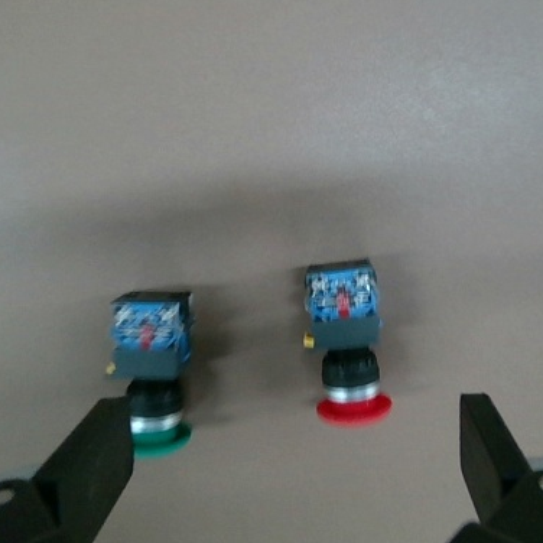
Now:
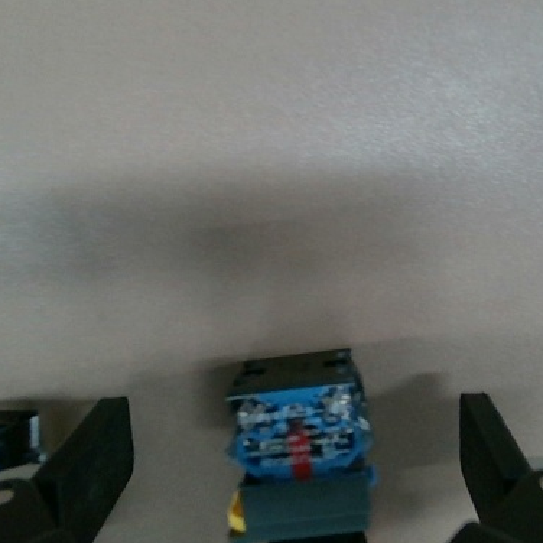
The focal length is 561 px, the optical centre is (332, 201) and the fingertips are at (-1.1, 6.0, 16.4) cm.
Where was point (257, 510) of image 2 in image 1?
[320, 335]
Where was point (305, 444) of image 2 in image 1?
[346, 300]
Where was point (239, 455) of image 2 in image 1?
[312, 305]
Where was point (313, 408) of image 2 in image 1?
[350, 281]
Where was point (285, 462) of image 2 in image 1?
[335, 309]
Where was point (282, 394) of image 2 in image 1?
[334, 274]
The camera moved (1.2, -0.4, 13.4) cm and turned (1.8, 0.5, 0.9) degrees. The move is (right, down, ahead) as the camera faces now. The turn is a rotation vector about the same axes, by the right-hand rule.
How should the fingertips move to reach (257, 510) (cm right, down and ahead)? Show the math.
Match in image 1: (320, 335)
Lens distortion: small
Corrected for the turn = (320, 335) rotated by (-1.8, -0.5, -0.9) degrees = (317, 354)
Disparity in y = 354 - 510 = -156 px
Pixels from centre = 354 - 201 = 153 px
Depth = (focal length × move down - pixels from centre × move ahead) / disparity = (561 × (-0.4) - 153 × 13.4) / (-156) = (-224.4 - 2050.2) / (-156) = -2274.6 / (-156) = 14.6 cm
Right of the camera = (x - centre x) × depth / focal length = (257 - 332) × 14.6 / 561 = -2.0 cm
Down from the camera = (y - centre y) × depth / focal length = (510 - 201) × 14.6 / 561 = 8.0 cm
Offset = (right, down, depth) - fingertips = (-2.0, 8.0, 14.6) - (-1.1, 6.0, 16.4) = (-0.9, 2.0, -1.8) cm
If I closed now, would that point be between the fingertips? no
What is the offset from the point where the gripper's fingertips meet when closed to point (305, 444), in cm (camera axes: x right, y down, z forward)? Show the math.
Match in image 1: (346, 300)
Lens distortion: small
Corrected for the turn = (346, 300) rotated by (-1.8, -0.5, -0.9) degrees = (343, 318)
Disparity in y = 318 - 444 = -126 px
Pixels from centre = 318 - 201 = 117 px
Depth = (focal length × move down - pixels from centre × move ahead) / disparity = (561 × (-0.4) - 117 × 13.4) / (-126) = (-224.4 - 1567.8) / (-126) = -1792.2 / (-126) = 14.2 cm
Right of the camera = (x - centre x) × depth / focal length = (305 - 332) × 14.2 / 561 = -0.7 cm
Down from the camera = (y - centre y) × depth / focal length = (444 - 201) × 14.2 / 561 = 6.2 cm
Offset = (right, down, depth) - fingertips = (-0.7, 6.2, 14.2) - (-1.1, 6.0, 16.4) = (0.4, 0.2, -2.2) cm
If I closed now, would that point be between the fingertips? yes
